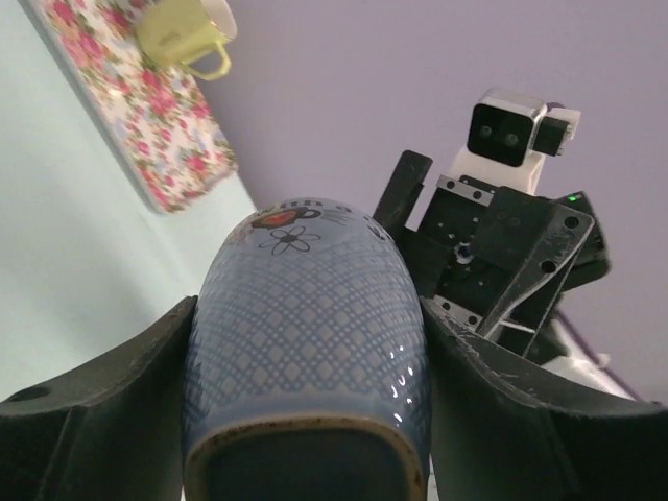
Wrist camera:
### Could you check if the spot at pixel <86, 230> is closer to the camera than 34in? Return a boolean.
True

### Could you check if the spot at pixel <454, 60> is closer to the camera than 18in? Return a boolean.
False

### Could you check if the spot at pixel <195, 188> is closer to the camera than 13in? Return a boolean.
False

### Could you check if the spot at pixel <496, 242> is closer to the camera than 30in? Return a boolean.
True

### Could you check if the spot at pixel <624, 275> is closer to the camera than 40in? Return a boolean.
True

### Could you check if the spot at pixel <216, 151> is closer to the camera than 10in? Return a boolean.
False

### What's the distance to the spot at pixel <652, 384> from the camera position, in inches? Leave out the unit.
31.6

